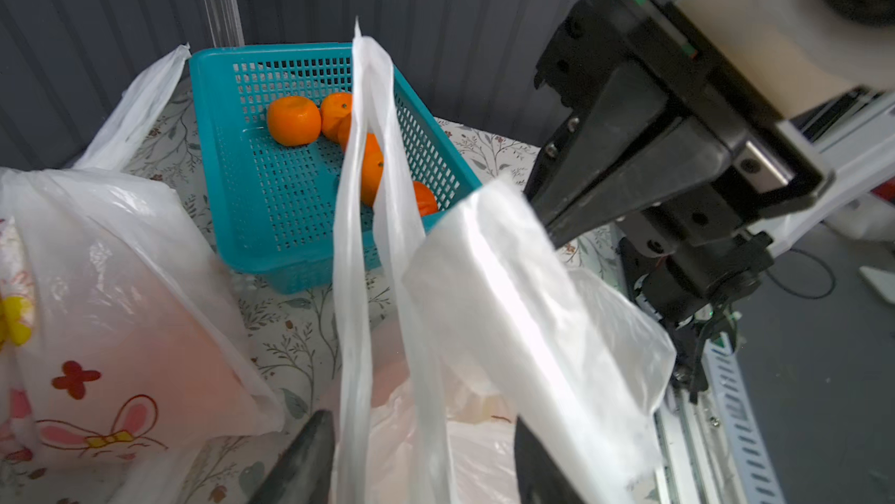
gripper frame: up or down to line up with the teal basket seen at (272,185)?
down
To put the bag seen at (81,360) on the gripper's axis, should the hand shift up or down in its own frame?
down
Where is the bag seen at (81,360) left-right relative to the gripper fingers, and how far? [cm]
20.6 to the left
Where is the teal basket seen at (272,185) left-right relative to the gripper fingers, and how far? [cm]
20.0 to the left
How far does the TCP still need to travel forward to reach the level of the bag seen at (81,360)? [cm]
9.5
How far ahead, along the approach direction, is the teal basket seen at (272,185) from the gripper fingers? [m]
0.385
